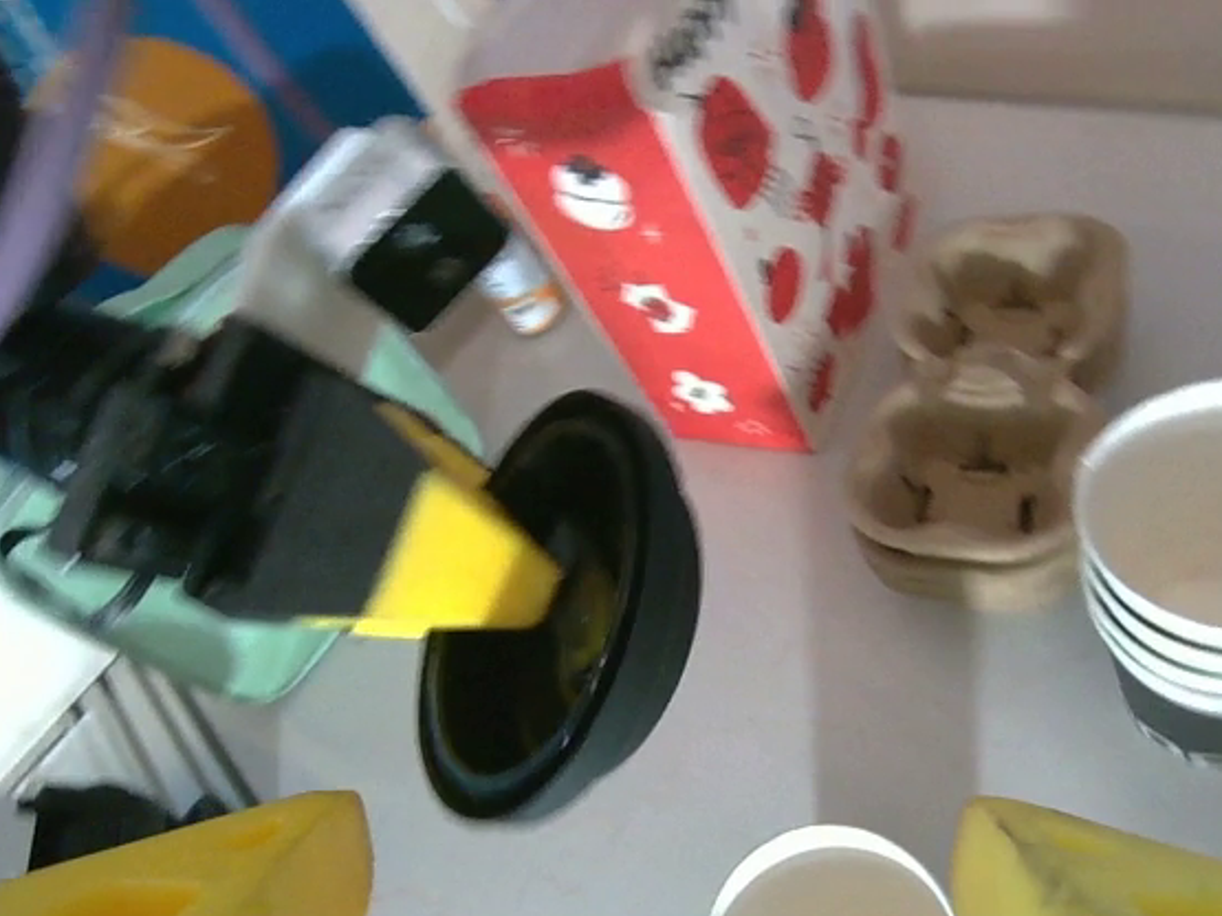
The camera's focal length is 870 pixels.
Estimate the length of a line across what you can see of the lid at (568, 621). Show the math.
Real span ≈ 7.9 cm
Opposite edges: (488, 820), (649, 422)
Span in pixels = √((649 − 488)² + (820 − 422)²) = 429 px
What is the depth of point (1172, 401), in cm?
27.0
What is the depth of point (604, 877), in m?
0.44
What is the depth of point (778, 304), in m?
0.45
